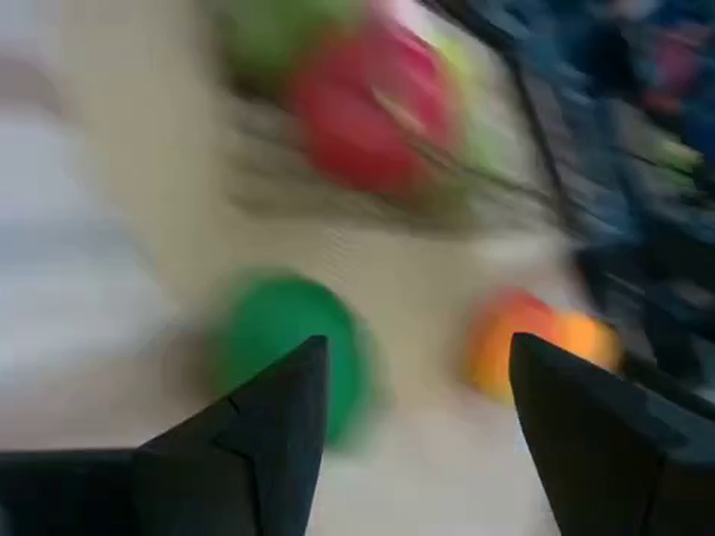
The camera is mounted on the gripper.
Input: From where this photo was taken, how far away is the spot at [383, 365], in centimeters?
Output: Approx. 32.1 cm.
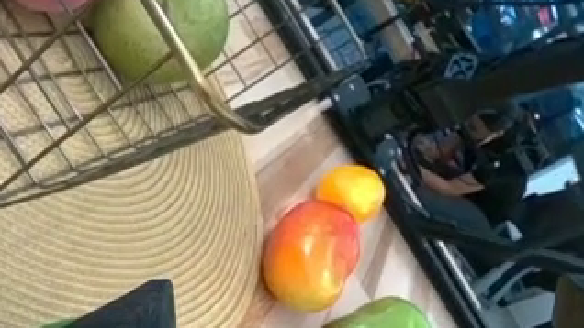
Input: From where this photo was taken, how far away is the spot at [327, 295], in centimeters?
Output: Approx. 39.4 cm.
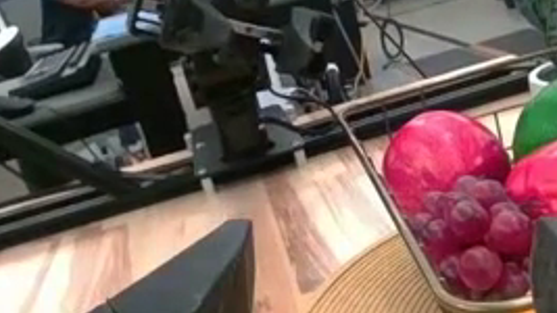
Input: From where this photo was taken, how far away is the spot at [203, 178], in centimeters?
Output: Approx. 79.4 cm.
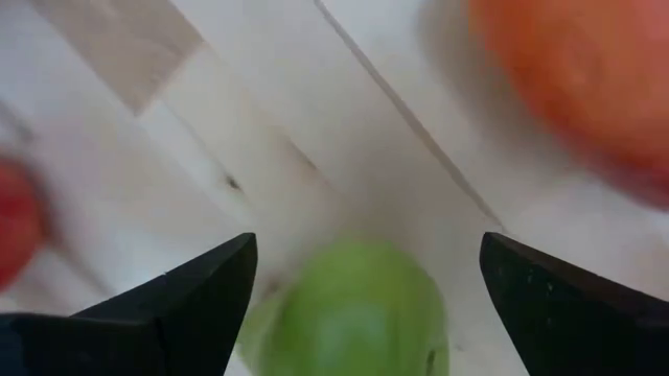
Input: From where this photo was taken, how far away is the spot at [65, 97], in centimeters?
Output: Approx. 14.7 cm.
